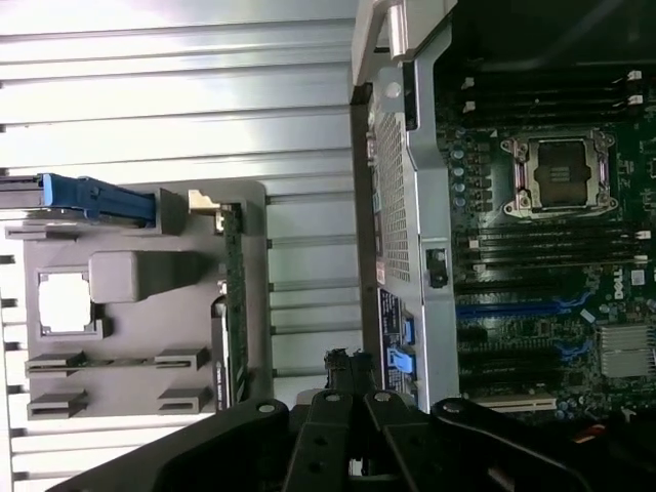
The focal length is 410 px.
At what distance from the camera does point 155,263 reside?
25.3 cm

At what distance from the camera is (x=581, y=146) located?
1.145 feet

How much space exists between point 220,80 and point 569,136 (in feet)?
1.030

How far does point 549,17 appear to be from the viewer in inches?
10.60

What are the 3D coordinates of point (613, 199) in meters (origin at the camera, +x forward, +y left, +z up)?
(0.350, -0.252, 0.045)

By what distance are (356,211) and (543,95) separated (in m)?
0.192

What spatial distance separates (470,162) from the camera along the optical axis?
34.9cm

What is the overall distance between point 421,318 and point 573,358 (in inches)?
9.16

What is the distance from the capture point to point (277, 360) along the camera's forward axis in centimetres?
36.9

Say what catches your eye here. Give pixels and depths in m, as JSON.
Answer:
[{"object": "gpu", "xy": [234, 297], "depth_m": 0.296}]

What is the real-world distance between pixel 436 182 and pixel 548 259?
0.209m

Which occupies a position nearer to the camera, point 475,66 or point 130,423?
point 475,66

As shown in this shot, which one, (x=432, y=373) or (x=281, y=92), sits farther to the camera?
(x=281, y=92)

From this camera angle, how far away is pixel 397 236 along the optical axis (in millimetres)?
255

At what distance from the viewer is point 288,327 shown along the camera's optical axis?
14.51 inches

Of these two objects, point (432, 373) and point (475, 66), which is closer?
point (432, 373)

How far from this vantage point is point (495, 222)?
0.350 meters

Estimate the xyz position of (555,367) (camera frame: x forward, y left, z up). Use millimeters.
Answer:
(354, -202, -103)
